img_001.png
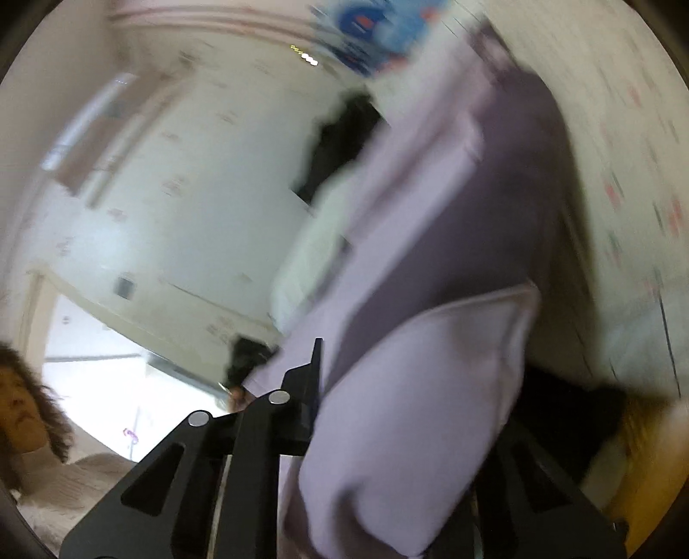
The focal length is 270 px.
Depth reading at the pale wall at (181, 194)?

113.4 centimeters

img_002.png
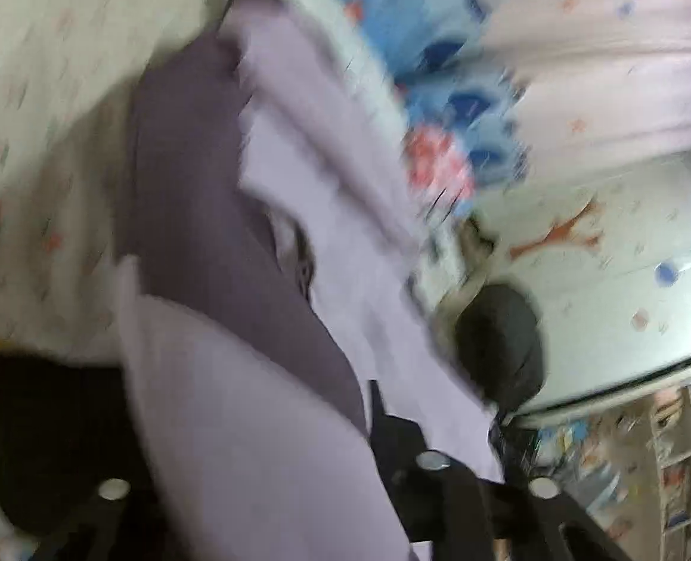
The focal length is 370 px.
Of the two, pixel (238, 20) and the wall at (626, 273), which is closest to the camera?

Pixel (238, 20)

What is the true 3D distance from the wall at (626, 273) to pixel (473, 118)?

123.5 centimeters

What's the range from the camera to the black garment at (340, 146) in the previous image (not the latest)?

99.7 centimeters

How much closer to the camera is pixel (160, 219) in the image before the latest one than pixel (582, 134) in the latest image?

42.3 centimeters

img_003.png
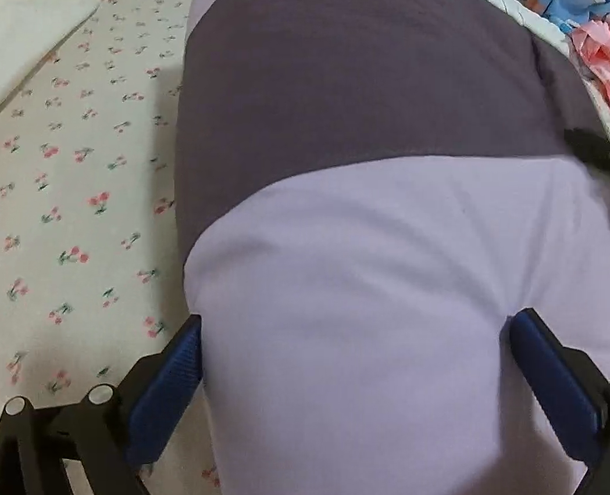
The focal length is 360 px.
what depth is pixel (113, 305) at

17.6 centimeters

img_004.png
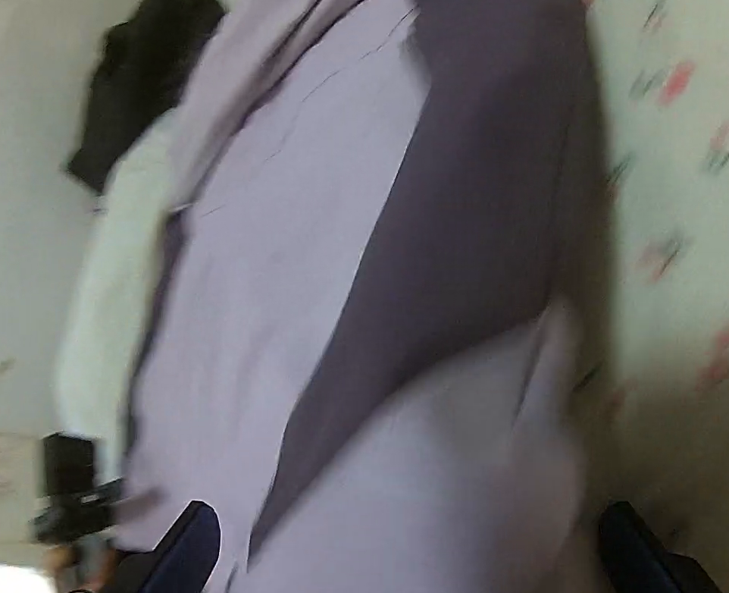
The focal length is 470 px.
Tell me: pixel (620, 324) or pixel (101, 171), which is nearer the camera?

Pixel (620, 324)

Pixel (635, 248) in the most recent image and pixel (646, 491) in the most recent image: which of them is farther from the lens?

Pixel (635, 248) in the most recent image

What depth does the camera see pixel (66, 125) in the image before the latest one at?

22.8 centimeters

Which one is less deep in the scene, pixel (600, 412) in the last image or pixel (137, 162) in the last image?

Pixel (600, 412) in the last image

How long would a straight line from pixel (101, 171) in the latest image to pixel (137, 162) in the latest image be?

24.4 centimeters

